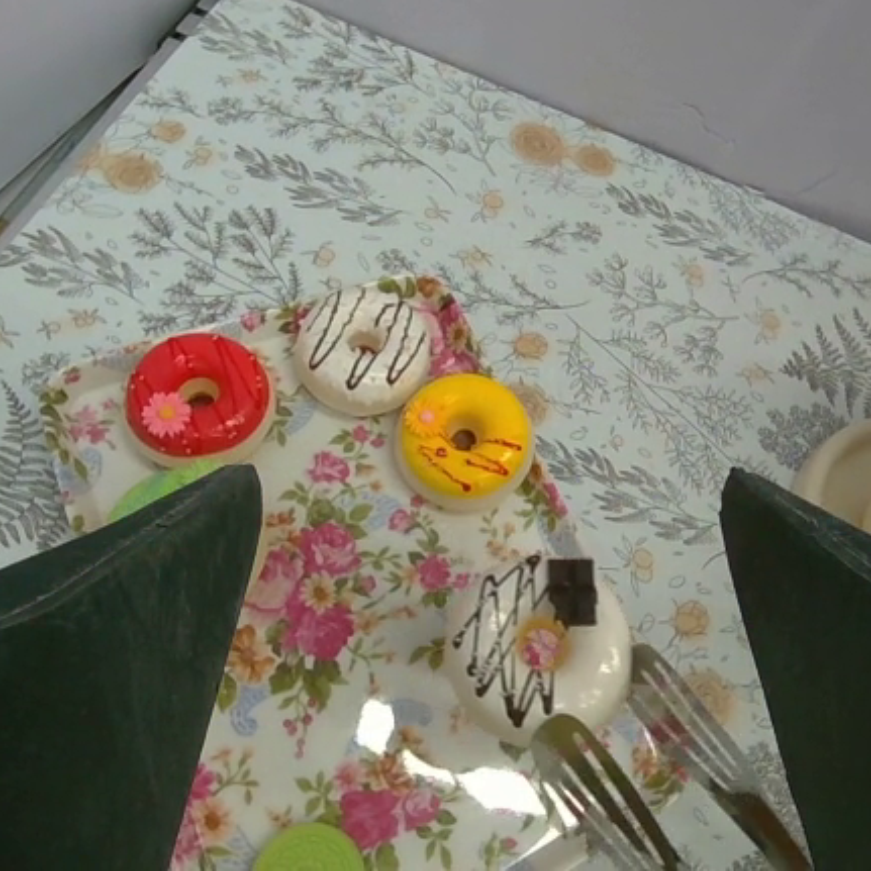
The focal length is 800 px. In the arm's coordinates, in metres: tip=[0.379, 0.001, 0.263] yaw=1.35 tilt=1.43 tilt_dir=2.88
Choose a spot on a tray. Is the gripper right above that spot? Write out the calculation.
Tray: at (338, 724)
Going straight down, the gripper lands at: (359, 707)
Offset right in the picture ~ -0.008 m
Offset up in the picture ~ -0.008 m
Picture right, in the arm's axes = (cos(yaw), sin(yaw)) = (cos(1.35), sin(1.35)) = (0.219, 0.976)
Picture up, in the arm's axes = (-sin(yaw), cos(yaw)) = (-0.976, 0.219)
Move = offset right * picture right + offset up * picture up = -0.008 * (0.219, 0.976) + (-0.008) * (-0.976, 0.219) = (0.006, -0.010) m
New position = tip + move = (0.379, 0.001) + (0.006, -0.010) = (0.385, -0.009) m
Length of the move = sqrt(0.006**2 + (-0.010)**2) = 0.012 m
Lined up (within 0.02 m)? 0.012 < 0.02, so yes
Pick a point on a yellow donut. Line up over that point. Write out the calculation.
Yellow donut: at (463, 447)
Going straight down, the gripper lands at: (359, 707)
Offset right in the picture ~ 0.037 m
Offset up in the picture ~ 0.118 m
Picture right, in the arm's axes = (cos(yaw), sin(yaw)) = (cos(1.35), sin(1.35)) = (0.219, 0.976)
Picture up, in the arm's axes = (-sin(yaw), cos(yaw)) = (-0.976, 0.219)
Move = offset right * picture right + offset up * picture up = 0.037 * (0.219, 0.976) + 0.118 * (-0.976, 0.219) = (-0.107, 0.062) m
New position = tip + move = (0.379, 0.001) + (-0.107, 0.062) = (0.272, 0.063) m
Length of the move = sqrt((-0.107)**2 + 0.062**2) = 0.124 m
Lined up before the move (within 0.02 m)? 0.124 >= 0.02, so no
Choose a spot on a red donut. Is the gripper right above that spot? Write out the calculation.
Red donut: at (199, 397)
Going straight down, the gripper lands at: (359, 707)
Offset right in the picture ~ -0.090 m
Offset up in the picture ~ 0.127 m
Picture right, in the arm's axes = (cos(yaw), sin(yaw)) = (cos(1.35), sin(1.35)) = (0.219, 0.976)
Picture up, in the arm's axes = (-sin(yaw), cos(yaw)) = (-0.976, 0.219)
Move = offset right * picture right + offset up * picture up = -0.090 * (0.219, 0.976) + 0.127 * (-0.976, 0.219) = (-0.144, -0.060) m
New position = tip + move = (0.379, 0.001) + (-0.144, -0.060) = (0.235, -0.059) m
Length of the move = sqrt((-0.144)**2 + (-0.060)**2) = 0.156 m
Lined up (within 0.02 m)? 0.156 >= 0.02, so no
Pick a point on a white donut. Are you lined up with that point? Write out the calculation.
White donut: at (364, 340)
Going straight down, the gripper lands at: (359, 707)
Offset right in the picture ~ -0.017 m
Offset up in the picture ~ 0.171 m
Picture right, in the arm's axes = (cos(yaw), sin(yaw)) = (cos(1.35), sin(1.35)) = (0.219, 0.976)
Picture up, in the arm's axes = (-sin(yaw), cos(yaw)) = (-0.976, 0.219)
Move = offset right * picture right + offset up * picture up = -0.017 * (0.219, 0.976) + 0.171 * (-0.976, 0.219) = (-0.171, 0.021) m
New position = tip + move = (0.379, 0.001) + (-0.171, 0.021) = (0.208, 0.022) m
Length of the move = sqrt((-0.171)**2 + 0.021**2) = 0.172 m
Lined up (within 0.02 m)? 0.172 >= 0.02, so no
